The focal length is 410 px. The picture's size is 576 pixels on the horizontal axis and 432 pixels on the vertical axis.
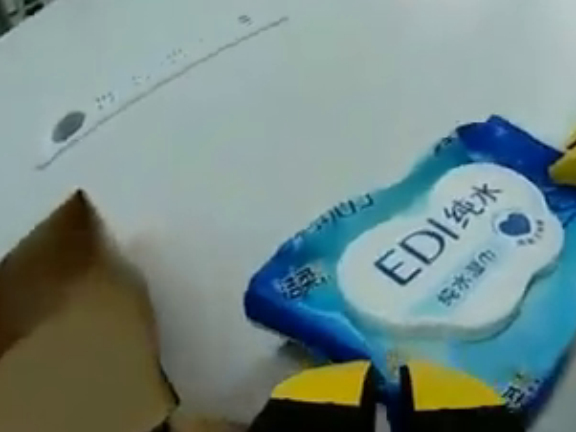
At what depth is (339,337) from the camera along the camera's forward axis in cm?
14.6

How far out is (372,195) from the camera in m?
0.184

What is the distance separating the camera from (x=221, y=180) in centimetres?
26.2

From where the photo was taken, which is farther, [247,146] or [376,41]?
[376,41]

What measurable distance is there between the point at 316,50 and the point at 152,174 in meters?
0.177

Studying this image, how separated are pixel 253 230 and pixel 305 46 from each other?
195 mm

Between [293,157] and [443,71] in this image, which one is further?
[443,71]

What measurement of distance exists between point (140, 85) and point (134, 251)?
0.190 metres

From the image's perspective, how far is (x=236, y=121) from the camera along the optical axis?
0.968 feet

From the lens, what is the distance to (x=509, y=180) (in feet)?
0.569

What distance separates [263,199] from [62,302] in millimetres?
141

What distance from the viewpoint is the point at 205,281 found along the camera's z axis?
0.220m

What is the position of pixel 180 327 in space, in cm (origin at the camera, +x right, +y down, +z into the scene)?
(-5.9, 5.9, 20.6)

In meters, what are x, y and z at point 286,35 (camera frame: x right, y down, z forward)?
(-0.008, -0.171, 0.361)

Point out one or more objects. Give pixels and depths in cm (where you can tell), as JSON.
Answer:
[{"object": "blue wipes pack", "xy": [439, 262], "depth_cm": 15.6}, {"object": "white table", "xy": [333, 4], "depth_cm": 38.7}, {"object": "open brown shoe box", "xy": [8, 406]}]

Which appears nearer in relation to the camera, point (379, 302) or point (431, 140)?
point (379, 302)

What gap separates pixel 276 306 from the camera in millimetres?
159

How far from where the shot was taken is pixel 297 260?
170mm
